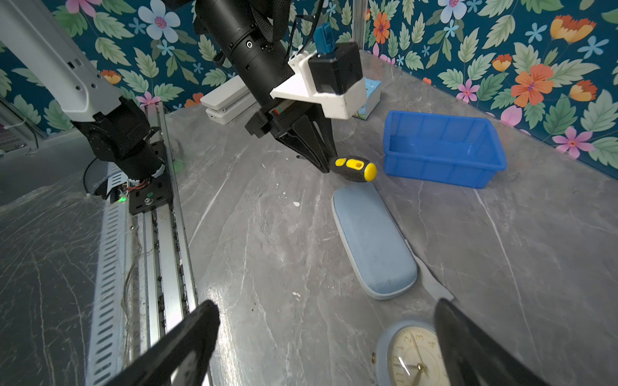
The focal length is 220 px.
I want the one farther from the camera, the spot at pixel (517, 330) or the white block located at (224, 104). The white block located at (224, 104) is deeper.
The spot at pixel (491, 143) or the spot at pixel (414, 148): which one is farther away from the camera? The spot at pixel (414, 148) is further.
Estimate the camera's range to the spot at pixel (441, 132). In m, please. Close to 0.465 m.
